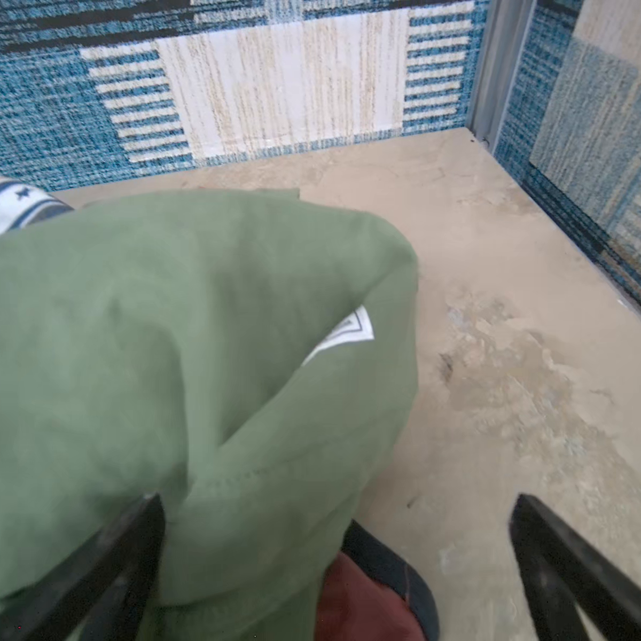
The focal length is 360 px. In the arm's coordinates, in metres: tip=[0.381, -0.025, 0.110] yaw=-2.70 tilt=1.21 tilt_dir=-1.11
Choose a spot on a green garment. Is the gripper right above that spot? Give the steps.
Green garment: at (66, 366)
Spot straight below the gripper: (344, 575)
Error right in the image ≈ -0.080 m
Error up in the image ≈ 0.038 m
Image right, in the arm's axes = (cos(yaw), sin(yaw)) = (cos(-2.70), sin(-2.70)) = (-0.904, -0.427)
Image up, in the arm's axes = (-sin(yaw), cos(yaw)) = (0.427, -0.904)
Move = error right * image right + error up * image up = -0.080 * (-0.904, -0.427) + 0.038 * (0.427, -0.904) = (0.089, 0.000) m
Goal = tip + move = (0.381, -0.025) + (0.089, 0.000) = (0.470, -0.025) m
Length of the move = sqrt(0.089^2 + 0.000^2) = 0.089 m
Lined up (within 0.02 m)? 0.089 >= 0.02, so no
